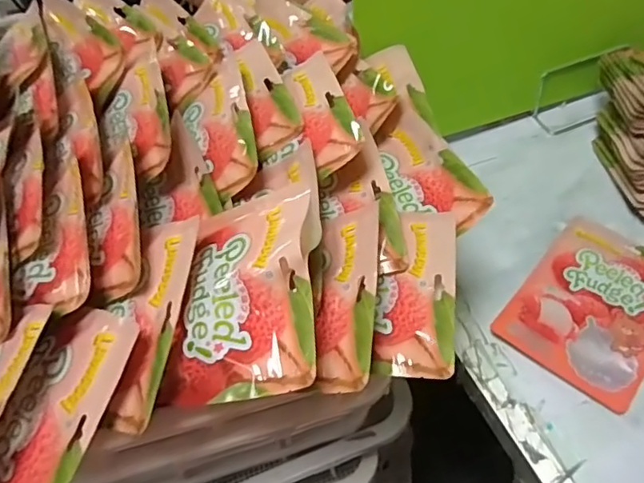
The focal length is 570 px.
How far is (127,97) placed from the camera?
1.826 ft

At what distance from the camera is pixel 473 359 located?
60.1 cm

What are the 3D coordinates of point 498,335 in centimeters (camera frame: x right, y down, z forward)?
(19.3, 10.3, 60.7)

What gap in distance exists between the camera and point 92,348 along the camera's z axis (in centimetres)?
40.7

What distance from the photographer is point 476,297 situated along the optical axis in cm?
64.3

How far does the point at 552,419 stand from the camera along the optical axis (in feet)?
1.810

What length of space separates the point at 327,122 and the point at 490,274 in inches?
11.41

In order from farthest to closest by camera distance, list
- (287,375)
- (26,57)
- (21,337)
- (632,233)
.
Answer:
(632,233)
(26,57)
(21,337)
(287,375)

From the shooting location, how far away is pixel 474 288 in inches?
25.51

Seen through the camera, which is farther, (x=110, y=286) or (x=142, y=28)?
(x=142, y=28)

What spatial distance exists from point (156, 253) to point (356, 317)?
15.9cm

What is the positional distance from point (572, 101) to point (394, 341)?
564 millimetres

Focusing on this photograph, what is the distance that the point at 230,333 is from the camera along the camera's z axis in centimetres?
39.4

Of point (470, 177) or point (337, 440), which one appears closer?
point (470, 177)

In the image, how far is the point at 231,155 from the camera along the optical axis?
0.503 meters

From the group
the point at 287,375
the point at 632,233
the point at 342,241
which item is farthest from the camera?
the point at 632,233

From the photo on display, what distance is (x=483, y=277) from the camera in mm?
660

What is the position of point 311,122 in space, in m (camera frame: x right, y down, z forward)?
(-0.009, -0.108, 0.517)

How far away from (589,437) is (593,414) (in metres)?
0.025

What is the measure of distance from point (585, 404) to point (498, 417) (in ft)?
0.290

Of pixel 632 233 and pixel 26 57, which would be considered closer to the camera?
pixel 26 57

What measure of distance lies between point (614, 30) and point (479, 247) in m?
0.382

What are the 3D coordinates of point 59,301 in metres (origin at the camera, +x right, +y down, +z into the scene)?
(-0.189, 0.043, 0.426)
